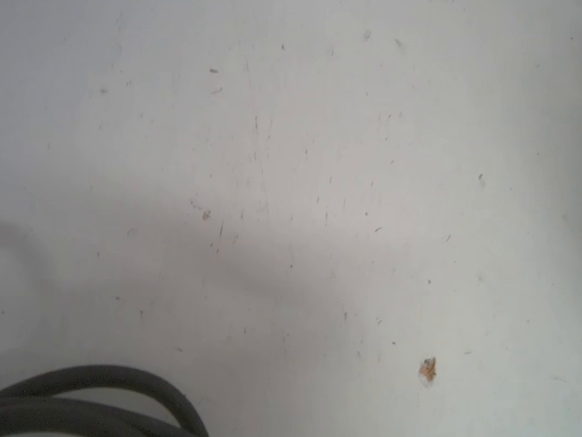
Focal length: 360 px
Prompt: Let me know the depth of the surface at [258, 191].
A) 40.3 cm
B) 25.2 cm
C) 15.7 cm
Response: C) 15.7 cm

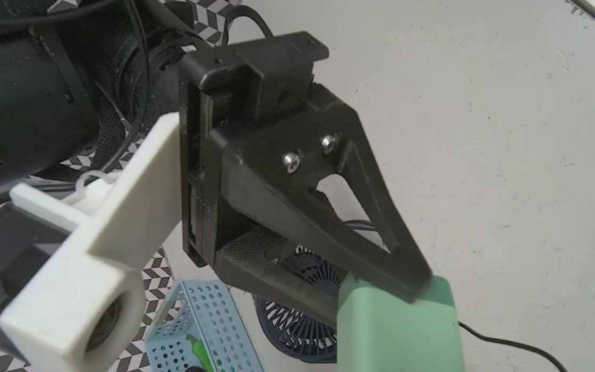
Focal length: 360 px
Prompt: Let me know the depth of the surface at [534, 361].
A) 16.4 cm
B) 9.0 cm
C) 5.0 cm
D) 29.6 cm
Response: D) 29.6 cm

